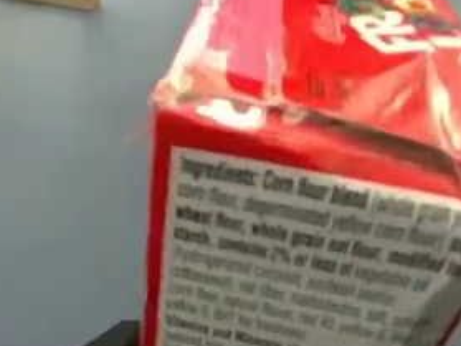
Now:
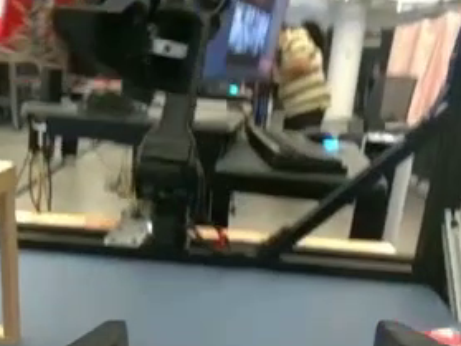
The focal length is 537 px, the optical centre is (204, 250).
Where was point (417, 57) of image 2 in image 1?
out of view
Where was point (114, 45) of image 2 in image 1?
out of view
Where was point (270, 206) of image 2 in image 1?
out of view
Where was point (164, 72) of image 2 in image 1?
out of view
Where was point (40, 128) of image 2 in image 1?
out of view
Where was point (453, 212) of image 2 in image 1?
out of view
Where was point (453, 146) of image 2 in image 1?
out of view
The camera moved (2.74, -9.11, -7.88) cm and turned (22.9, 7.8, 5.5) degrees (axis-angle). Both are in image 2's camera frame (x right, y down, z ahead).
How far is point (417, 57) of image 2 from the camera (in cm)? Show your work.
Match in image 1: out of view, so can't triangulate
Depth ≈ 430.5 cm
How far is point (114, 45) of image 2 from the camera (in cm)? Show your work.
Match in image 1: out of view, so can't triangulate
Depth ≈ 38.0 cm
